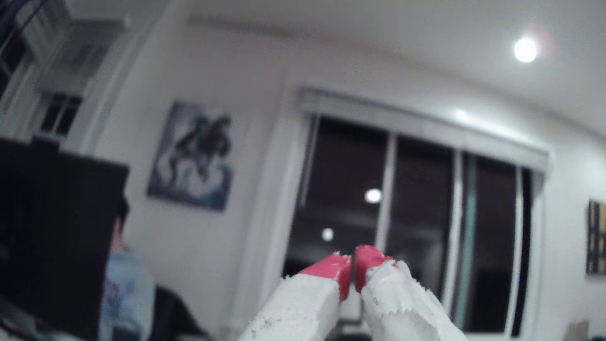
In the actual world, point (490,220) is how far from point (474,130)?
0.48m
Checking: how far is point (243,156) from my camera right now?
1.72m
Point (474,130) is how far from the camera?
1.86m
Let me check the distance from point (243,156) to point (274,89).
0.37m
So is point (415,225) further from the camera than 3m, would you say? Return a boolean.
False
Estimate the distance between the camera and point (327,145).
1.82m
